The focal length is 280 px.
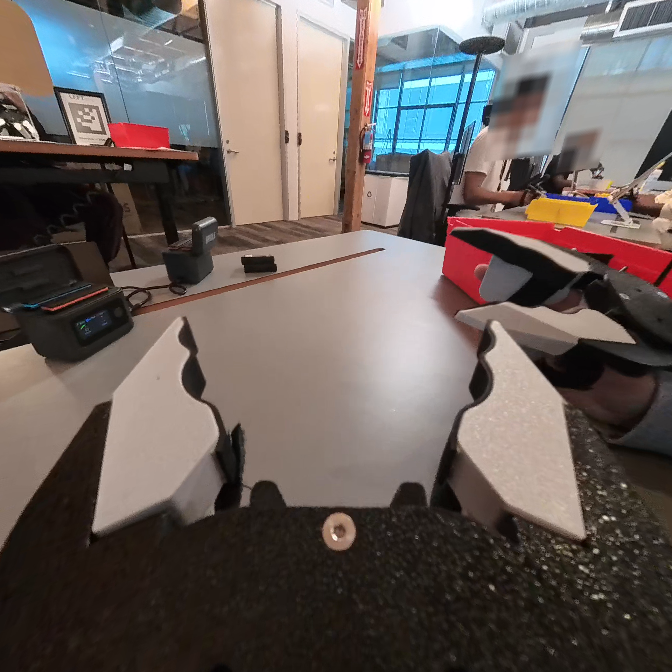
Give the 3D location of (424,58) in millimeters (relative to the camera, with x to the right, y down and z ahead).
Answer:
(1406, -4408, 4486)

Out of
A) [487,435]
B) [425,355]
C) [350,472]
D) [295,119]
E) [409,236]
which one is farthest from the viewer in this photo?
[295,119]

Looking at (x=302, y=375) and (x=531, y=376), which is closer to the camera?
(x=531, y=376)

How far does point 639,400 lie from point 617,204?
7.064 feet

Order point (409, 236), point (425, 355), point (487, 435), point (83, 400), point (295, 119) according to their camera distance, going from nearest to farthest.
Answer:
point (487, 435) → point (83, 400) → point (425, 355) → point (409, 236) → point (295, 119)

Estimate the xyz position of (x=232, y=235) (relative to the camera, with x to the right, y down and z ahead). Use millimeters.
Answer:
(-1298, -1267, 3550)

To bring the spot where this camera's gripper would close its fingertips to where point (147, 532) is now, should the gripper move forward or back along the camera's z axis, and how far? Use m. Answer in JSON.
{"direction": "back", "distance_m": 0.100}

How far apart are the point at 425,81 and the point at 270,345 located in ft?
21.17

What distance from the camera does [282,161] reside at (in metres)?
4.15

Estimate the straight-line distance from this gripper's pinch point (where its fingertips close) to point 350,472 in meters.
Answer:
0.11

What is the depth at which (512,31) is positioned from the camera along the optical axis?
429.8cm

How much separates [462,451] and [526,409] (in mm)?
26

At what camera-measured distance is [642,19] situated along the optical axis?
379.0 centimetres

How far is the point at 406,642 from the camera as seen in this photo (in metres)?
0.04

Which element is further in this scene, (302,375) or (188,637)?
(302,375)

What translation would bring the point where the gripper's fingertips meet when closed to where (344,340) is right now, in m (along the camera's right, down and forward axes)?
(0.010, 0.020, 0.178)

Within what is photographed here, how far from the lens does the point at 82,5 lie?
234.6 centimetres

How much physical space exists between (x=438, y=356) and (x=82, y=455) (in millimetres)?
302

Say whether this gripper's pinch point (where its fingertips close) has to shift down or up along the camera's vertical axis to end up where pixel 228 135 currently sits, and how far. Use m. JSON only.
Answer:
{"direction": "up", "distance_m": 2.469}

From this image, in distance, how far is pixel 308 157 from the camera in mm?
4421

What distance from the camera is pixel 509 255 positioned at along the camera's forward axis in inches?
8.65

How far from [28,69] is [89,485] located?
1634 mm

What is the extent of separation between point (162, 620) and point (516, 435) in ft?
0.26

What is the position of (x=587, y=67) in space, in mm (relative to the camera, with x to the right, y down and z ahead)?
(3803, -4062, 4258)

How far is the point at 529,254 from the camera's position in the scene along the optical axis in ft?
0.70

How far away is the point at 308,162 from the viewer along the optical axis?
14.617 ft

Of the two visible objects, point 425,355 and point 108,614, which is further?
point 425,355
